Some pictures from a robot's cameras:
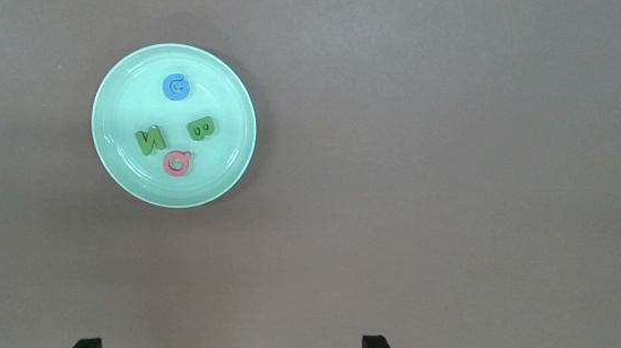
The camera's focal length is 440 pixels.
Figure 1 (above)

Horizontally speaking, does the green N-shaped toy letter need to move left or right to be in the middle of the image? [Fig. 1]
right
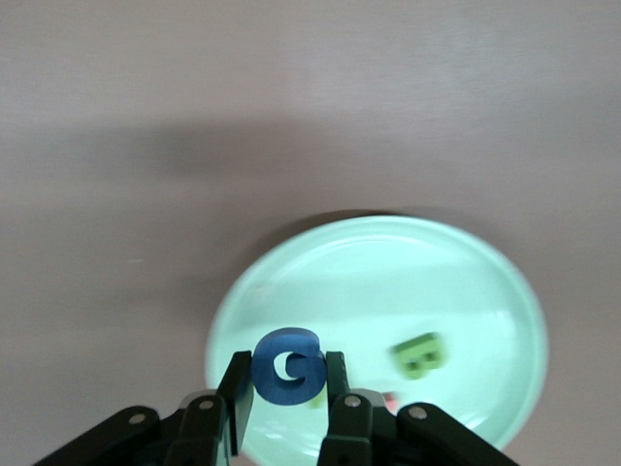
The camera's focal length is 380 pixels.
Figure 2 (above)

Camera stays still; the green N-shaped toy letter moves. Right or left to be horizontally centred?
left
